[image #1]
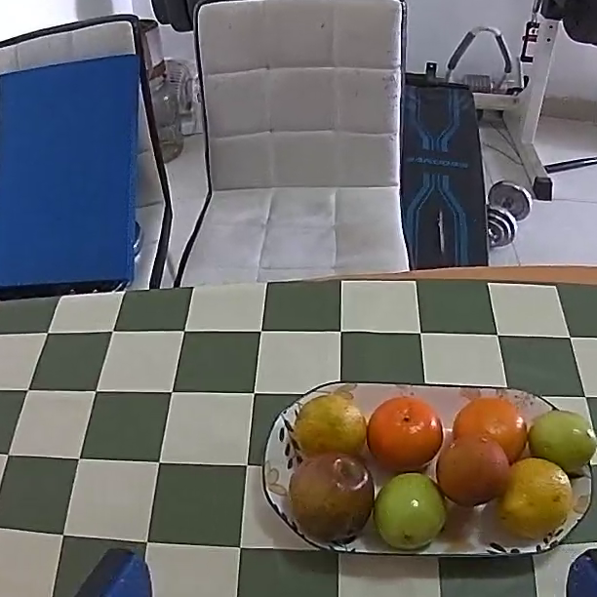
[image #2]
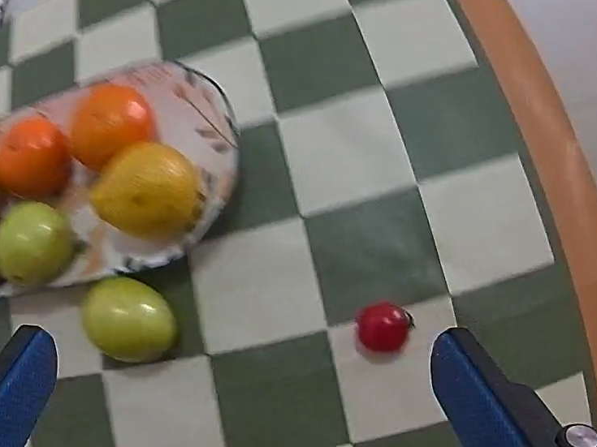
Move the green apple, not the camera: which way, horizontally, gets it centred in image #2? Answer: Right
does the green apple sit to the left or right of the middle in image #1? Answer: Right
